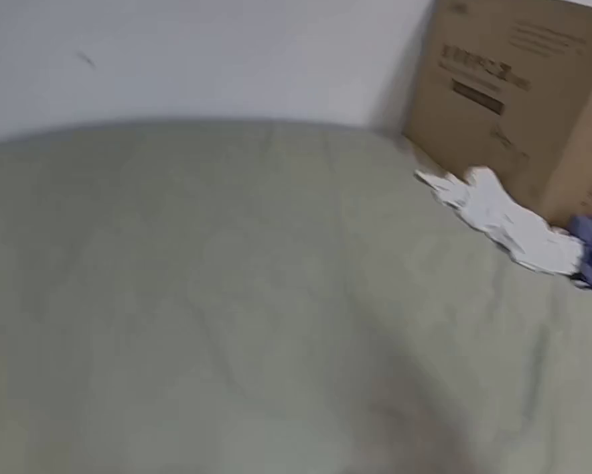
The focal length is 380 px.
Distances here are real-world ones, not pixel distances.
Any idea how far pixel (412, 19) is from pixel (504, 33)? Answer: 0.336 metres
What is the distance between the camera and pixel (256, 436)? Answer: 0.280 metres
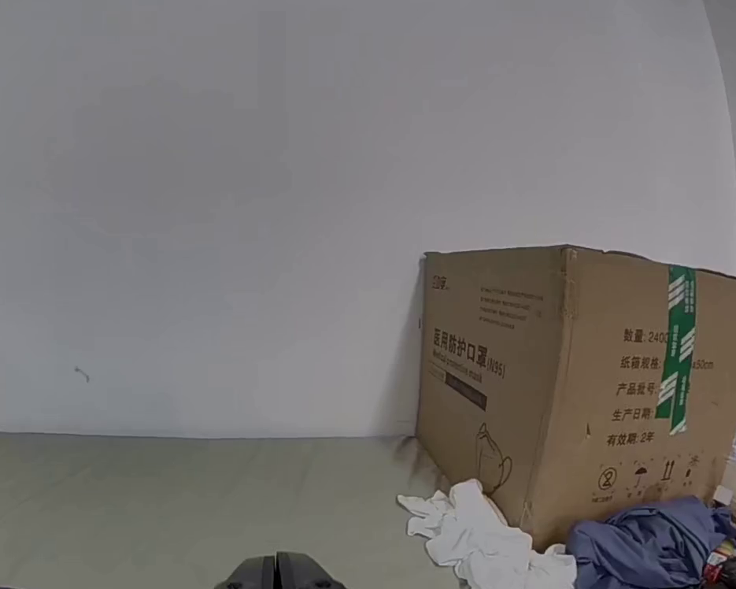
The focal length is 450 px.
Any idea how far pixel (638, 509) is from pixel (46, 204)? Answer: 1.479 metres
What is the distance between the camera and pixel (216, 207)? Answer: 1.081 metres
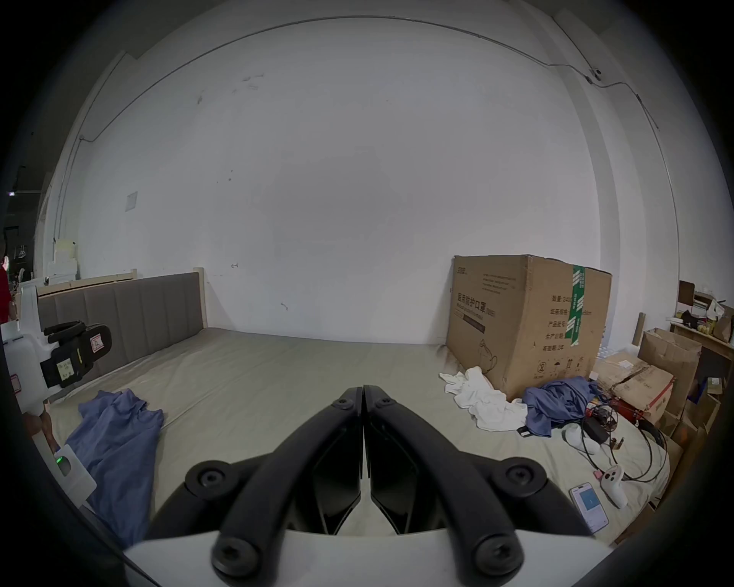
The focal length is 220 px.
Any idea how far pixel (220, 169) is from pixel (197, 316)? Answer: 0.953 metres
What is the distance between the camera and pixel (227, 137)? Answer: 1.005 metres
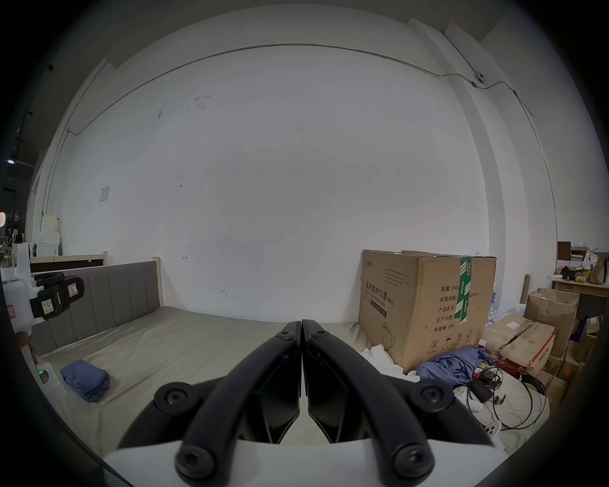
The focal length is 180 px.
Any idea how far pixel (194, 187) is from pixel (232, 294)? Answer: 0.825 metres
What is the distance between the camera and pixel (354, 345)? Answer: 0.825 metres
